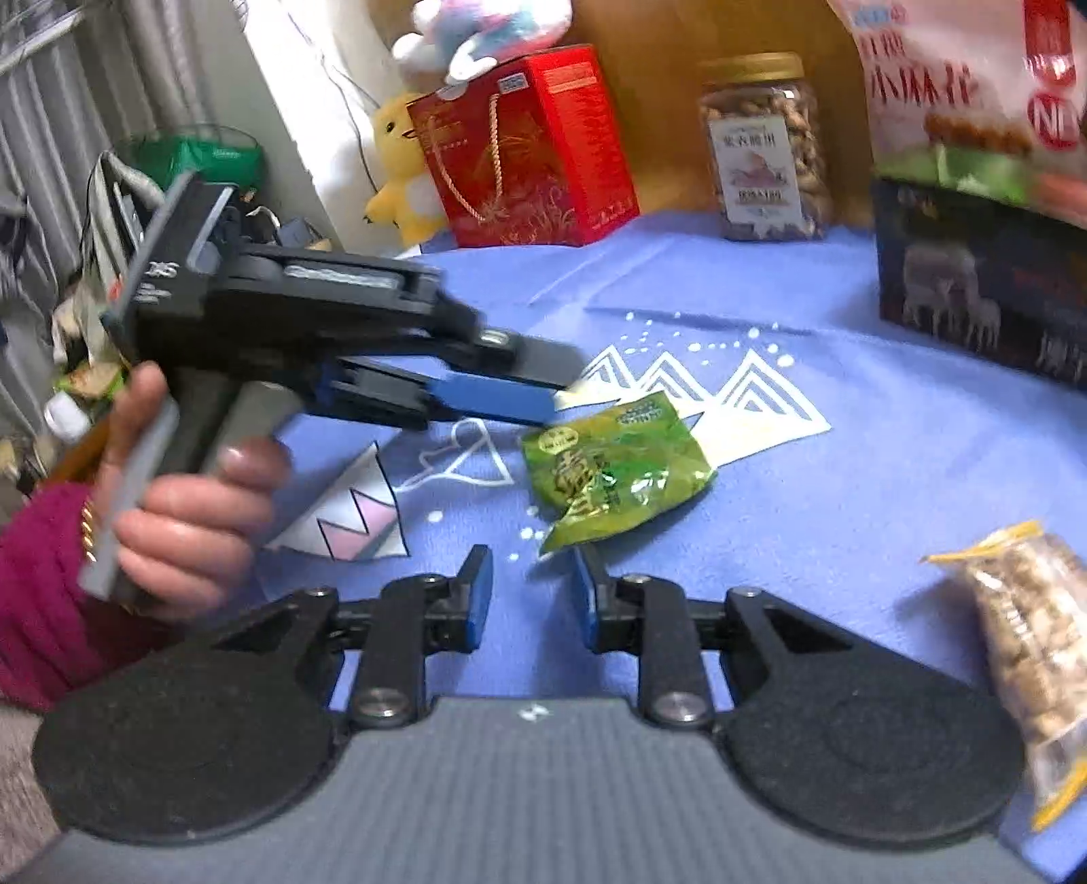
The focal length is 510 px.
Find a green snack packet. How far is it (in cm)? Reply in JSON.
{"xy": [612, 470], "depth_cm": 18.0}
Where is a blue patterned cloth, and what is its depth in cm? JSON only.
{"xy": [850, 477], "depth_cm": 15.7}
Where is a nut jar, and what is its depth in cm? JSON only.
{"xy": [768, 157], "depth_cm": 30.7}
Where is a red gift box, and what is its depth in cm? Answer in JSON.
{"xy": [537, 150], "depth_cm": 41.4}
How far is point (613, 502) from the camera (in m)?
0.171
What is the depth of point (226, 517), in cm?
16.6
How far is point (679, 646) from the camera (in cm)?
7.2
